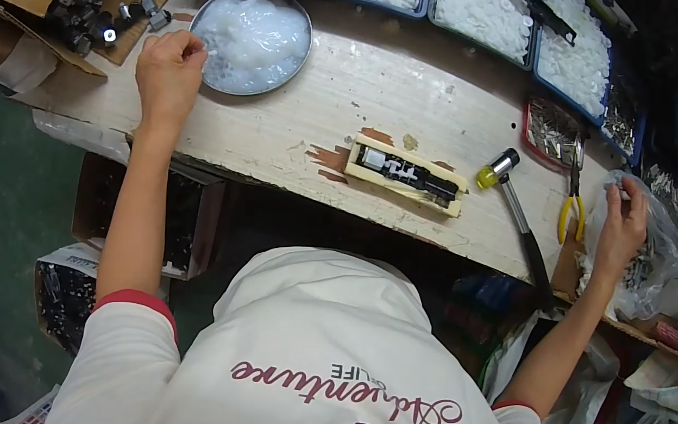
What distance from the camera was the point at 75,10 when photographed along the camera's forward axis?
0.29 meters

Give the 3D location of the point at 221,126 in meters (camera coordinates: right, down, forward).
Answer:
(-0.132, -0.100, 0.359)

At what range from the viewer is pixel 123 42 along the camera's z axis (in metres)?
0.33

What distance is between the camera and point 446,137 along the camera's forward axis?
0.38 m

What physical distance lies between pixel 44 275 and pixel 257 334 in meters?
0.87

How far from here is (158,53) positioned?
23.7 centimetres

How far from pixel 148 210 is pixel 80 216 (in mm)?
604

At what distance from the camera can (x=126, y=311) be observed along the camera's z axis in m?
0.21

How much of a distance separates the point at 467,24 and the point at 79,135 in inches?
20.08

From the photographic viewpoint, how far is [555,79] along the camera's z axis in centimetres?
34.0

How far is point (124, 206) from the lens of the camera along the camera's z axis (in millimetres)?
270

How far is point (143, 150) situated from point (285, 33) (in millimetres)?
201

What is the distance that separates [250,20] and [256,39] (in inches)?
1.10

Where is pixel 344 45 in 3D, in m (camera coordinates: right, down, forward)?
(0.015, -0.195, 0.363)

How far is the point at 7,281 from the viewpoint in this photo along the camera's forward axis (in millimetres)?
932

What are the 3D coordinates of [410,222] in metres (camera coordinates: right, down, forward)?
(0.083, 0.012, 0.385)

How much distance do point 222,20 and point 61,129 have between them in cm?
27.4

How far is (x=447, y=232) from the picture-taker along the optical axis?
1.279ft
